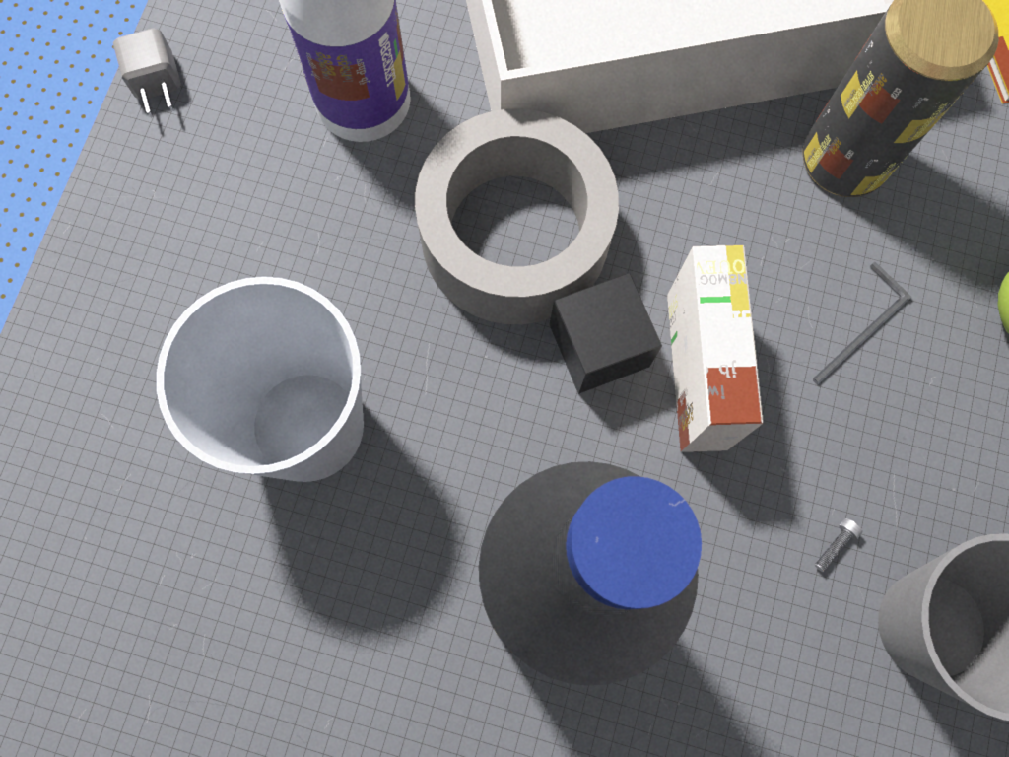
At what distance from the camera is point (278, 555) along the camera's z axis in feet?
1.69

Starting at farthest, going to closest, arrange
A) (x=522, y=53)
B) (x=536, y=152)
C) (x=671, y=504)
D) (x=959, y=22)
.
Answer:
(x=522, y=53), (x=536, y=152), (x=959, y=22), (x=671, y=504)

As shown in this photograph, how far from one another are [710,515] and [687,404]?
2.52 inches

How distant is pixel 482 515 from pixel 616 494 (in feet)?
1.00

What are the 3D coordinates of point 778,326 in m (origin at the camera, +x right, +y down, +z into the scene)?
(0.157, -0.030, 0.552)

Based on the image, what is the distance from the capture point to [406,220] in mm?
566

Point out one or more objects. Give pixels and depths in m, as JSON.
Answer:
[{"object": "box", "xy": [713, 350], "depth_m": 0.471}]

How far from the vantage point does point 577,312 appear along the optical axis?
0.51 meters

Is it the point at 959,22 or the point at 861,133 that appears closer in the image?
the point at 959,22

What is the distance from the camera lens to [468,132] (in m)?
0.53

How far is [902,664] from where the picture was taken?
1.613 ft

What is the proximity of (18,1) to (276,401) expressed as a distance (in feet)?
4.33

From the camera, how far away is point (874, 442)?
21.09 inches

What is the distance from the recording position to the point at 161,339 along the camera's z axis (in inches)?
21.48

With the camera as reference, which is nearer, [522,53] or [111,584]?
[111,584]

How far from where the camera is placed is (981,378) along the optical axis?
54.6 cm

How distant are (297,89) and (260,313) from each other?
0.19 m

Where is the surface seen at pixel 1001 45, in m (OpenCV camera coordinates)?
(0.303, -0.203, 0.589)
